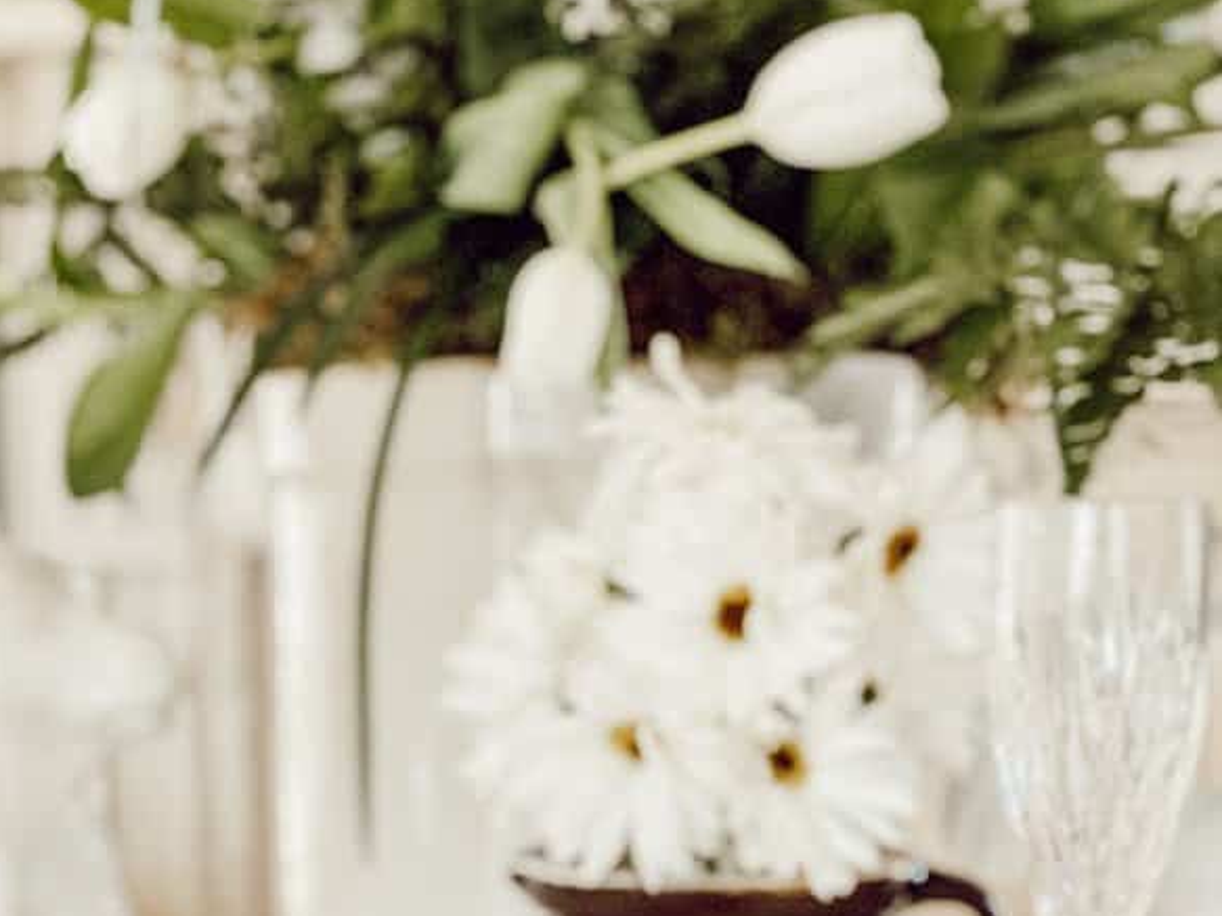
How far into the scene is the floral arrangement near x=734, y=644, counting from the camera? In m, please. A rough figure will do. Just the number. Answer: 1.12
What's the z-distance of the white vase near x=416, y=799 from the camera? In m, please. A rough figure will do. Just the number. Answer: 1.38
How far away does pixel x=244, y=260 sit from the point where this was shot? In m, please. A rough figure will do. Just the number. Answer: 1.35
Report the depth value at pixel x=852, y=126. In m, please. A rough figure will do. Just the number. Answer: 1.16
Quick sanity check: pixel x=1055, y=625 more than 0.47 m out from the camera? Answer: yes
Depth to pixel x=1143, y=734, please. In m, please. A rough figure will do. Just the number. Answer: 1.05
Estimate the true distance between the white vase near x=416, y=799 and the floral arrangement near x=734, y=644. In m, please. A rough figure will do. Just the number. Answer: 0.28
